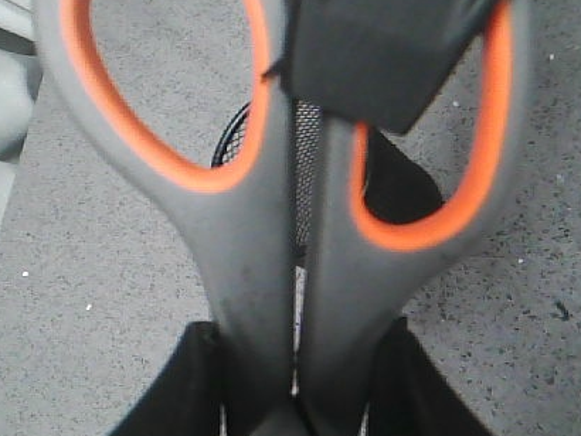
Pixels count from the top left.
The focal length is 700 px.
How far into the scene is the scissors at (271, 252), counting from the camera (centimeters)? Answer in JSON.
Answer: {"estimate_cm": 10.7}
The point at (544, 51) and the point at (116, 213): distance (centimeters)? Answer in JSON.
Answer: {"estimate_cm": 30.2}
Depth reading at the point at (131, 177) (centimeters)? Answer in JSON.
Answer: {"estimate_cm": 10.3}
